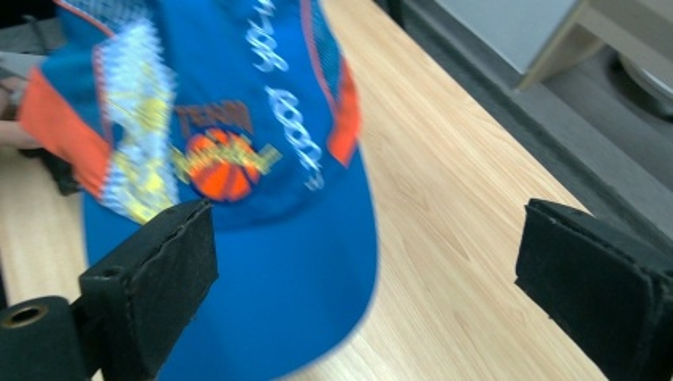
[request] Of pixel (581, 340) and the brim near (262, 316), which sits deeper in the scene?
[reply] the brim near (262, 316)
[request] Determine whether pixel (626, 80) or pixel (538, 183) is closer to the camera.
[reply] pixel (538, 183)
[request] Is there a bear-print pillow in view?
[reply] no
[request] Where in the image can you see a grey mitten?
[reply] I don't see a grey mitten.
